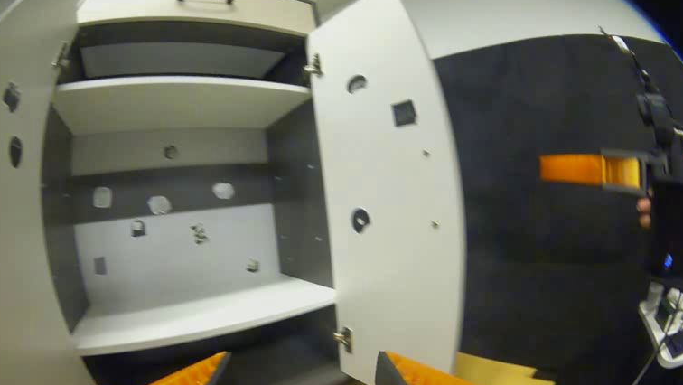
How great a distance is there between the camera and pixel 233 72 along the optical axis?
69.1 centimetres

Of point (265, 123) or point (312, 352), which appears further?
point (265, 123)

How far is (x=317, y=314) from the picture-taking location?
56.2 centimetres

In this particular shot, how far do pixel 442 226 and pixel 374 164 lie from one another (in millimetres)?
148

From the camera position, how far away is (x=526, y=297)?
3.122ft

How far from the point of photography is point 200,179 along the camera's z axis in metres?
0.644

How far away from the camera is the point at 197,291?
57.4 cm

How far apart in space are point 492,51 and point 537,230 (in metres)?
0.995

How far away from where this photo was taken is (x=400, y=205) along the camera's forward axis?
1.270 ft

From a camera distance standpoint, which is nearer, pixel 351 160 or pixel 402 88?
pixel 402 88

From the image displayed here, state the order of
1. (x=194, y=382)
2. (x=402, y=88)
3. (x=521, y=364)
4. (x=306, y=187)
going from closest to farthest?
1. (x=194, y=382)
2. (x=402, y=88)
3. (x=306, y=187)
4. (x=521, y=364)

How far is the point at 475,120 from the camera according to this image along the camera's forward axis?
1122mm

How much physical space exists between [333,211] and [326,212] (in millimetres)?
37

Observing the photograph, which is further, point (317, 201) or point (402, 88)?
point (317, 201)

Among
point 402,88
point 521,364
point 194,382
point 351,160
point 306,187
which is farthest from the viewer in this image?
point 521,364

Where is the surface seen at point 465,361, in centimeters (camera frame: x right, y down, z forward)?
(36.5, 50.1, 61.5)

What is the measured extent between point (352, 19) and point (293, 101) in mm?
244

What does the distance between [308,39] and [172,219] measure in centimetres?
55.8

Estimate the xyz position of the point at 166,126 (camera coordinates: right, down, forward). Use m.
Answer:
(-0.405, -0.196, 0.583)

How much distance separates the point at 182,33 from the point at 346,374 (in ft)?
2.805

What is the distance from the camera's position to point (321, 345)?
21.81 inches

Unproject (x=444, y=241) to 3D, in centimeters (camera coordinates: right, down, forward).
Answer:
(12.6, 6.4, 33.2)

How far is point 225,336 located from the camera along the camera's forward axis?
1.893 ft
